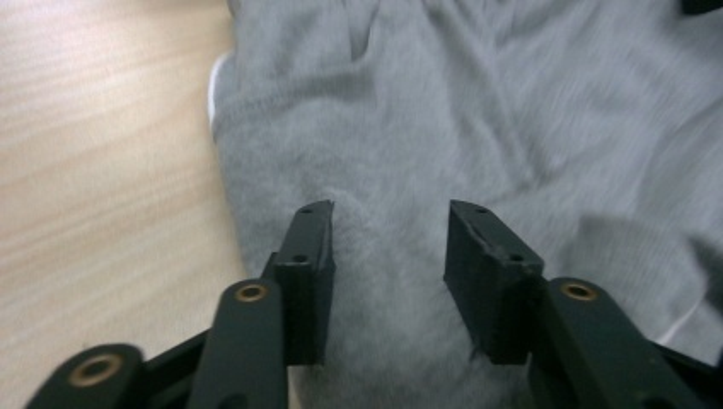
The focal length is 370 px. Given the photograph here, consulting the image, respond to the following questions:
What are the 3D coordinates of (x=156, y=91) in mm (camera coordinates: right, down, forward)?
(-90, -50, 161)

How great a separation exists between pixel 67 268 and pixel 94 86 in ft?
0.276

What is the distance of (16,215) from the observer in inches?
4.77

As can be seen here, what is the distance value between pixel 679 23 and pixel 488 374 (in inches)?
11.51

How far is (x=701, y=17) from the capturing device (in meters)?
0.251

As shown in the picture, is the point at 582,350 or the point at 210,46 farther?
the point at 210,46

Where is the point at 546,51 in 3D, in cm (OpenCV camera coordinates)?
(10.6, -8.8, 21.1)

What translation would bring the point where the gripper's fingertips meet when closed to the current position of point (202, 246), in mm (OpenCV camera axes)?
(-65, 7, 14)

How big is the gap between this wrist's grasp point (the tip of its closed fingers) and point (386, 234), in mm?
14

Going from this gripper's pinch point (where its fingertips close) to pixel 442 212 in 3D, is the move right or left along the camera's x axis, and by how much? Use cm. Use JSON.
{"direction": "right", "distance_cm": 2.1}

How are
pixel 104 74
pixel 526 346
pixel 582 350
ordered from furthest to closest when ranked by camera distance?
pixel 104 74
pixel 526 346
pixel 582 350

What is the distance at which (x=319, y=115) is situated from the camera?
16.0 centimetres

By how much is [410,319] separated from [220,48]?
0.160m

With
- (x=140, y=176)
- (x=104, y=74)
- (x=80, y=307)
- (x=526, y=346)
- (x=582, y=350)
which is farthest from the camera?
(x=104, y=74)

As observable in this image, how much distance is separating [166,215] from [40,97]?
0.078m

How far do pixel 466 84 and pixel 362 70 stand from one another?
5.4cm

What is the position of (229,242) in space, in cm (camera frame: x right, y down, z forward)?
(-4.4, 1.3, 12.4)

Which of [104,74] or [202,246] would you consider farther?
[104,74]

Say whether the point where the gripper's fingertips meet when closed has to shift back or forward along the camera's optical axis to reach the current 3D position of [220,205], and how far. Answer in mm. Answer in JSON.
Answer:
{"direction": "forward", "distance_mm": 20}

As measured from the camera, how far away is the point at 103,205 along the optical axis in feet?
0.422

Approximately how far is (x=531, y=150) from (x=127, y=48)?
19.5 centimetres

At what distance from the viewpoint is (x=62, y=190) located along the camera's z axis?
0.129 metres

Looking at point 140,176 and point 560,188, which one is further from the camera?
point 560,188

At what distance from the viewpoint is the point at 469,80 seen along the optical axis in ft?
0.613

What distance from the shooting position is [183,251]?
125mm

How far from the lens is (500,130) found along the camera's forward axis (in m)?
0.174

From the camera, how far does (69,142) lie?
0.139 meters
